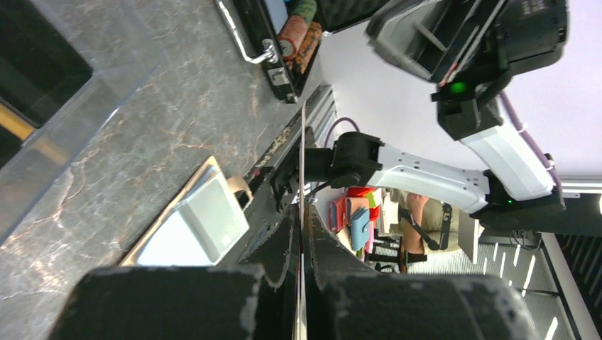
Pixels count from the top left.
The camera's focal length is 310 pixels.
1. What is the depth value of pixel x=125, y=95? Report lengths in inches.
About 9.9 inches
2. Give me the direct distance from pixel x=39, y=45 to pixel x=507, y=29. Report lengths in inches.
About 14.2 inches
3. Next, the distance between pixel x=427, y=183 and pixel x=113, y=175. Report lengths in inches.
About 16.7 inches
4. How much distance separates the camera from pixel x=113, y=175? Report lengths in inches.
About 9.6 inches
